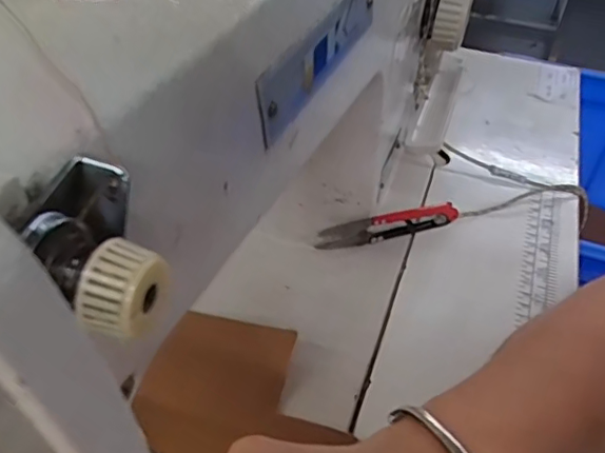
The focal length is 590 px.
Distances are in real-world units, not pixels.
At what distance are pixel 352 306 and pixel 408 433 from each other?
13.2 centimetres

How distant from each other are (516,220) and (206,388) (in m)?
0.251

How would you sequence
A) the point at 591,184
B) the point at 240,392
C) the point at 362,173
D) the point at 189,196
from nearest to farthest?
the point at 189,196 → the point at 240,392 → the point at 362,173 → the point at 591,184

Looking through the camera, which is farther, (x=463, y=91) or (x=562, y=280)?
(x=463, y=91)

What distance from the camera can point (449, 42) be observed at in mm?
370

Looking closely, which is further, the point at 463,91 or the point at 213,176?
the point at 463,91

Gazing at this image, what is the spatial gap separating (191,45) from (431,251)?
0.956ft

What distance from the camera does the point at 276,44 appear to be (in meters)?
0.179

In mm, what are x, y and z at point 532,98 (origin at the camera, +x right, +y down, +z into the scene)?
(215, -120, 550)

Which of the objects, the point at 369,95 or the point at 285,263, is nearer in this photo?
the point at 369,95

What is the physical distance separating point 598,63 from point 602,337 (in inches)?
95.92

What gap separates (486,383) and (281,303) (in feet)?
0.453

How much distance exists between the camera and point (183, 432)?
30.4cm

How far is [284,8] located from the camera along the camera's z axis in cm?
18.3

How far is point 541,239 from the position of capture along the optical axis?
0.414 meters

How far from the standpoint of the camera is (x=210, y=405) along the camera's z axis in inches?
12.18

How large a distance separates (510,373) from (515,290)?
4.80 inches

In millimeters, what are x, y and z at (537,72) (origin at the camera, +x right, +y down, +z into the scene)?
(235, -155, 590)

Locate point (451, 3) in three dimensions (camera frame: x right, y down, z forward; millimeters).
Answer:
(91, -136, 359)

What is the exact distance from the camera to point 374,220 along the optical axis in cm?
39.4

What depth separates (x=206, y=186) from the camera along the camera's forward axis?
15.4 centimetres

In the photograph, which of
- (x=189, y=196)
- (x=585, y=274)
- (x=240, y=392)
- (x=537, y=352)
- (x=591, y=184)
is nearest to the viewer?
(x=189, y=196)

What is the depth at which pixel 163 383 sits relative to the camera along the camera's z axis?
0.317 meters
